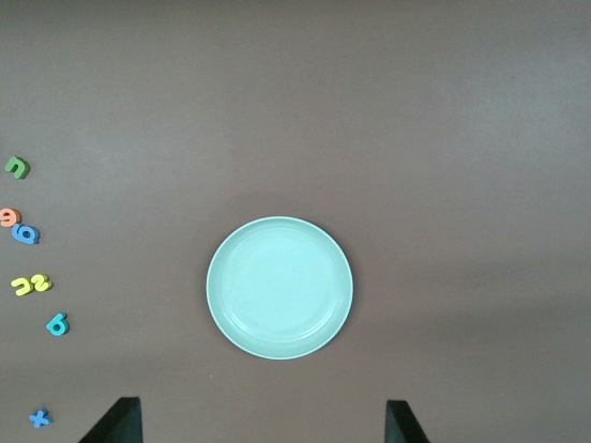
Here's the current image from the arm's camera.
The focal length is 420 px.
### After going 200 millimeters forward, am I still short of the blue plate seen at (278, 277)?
yes

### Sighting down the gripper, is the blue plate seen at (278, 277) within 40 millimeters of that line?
yes

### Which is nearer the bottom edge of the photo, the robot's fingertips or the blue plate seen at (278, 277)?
the robot's fingertips

